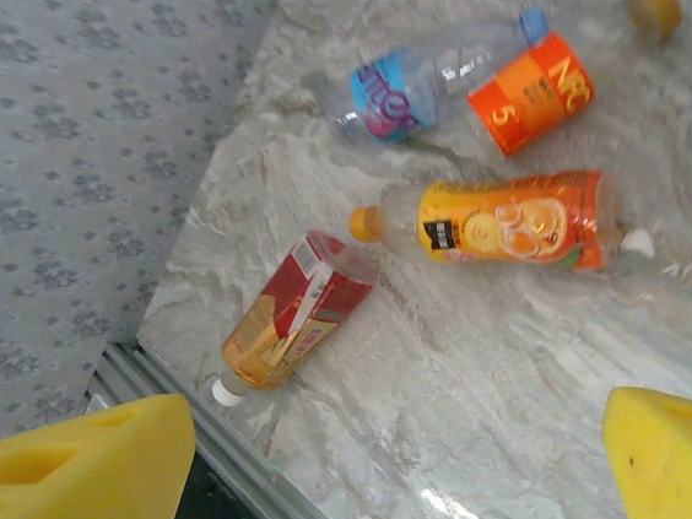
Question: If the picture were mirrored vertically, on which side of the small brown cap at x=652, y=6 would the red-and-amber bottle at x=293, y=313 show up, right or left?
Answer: left

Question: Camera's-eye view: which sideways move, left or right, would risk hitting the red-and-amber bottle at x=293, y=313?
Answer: left

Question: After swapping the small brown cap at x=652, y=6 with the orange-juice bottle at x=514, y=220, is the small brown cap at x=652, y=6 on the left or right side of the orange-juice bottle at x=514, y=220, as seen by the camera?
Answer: left

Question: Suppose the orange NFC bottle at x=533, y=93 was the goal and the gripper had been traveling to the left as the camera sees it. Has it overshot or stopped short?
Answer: overshot

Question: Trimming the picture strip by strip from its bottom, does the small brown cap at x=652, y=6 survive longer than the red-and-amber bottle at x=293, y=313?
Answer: yes

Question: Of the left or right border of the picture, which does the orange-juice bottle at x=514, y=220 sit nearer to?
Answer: right

